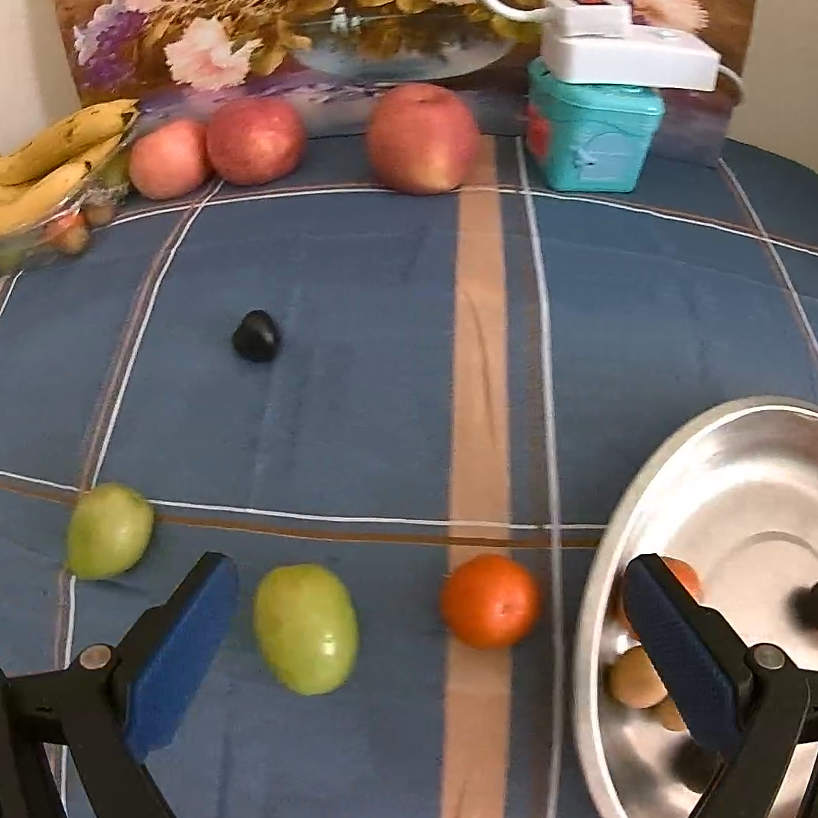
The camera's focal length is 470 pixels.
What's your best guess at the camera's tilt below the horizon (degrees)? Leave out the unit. 63
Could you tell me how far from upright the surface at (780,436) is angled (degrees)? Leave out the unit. 33
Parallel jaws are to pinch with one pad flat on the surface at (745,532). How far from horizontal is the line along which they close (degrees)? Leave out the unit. 85
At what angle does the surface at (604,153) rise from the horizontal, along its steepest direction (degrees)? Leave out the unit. 90
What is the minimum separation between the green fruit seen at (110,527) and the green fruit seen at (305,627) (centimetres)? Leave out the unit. 6.8
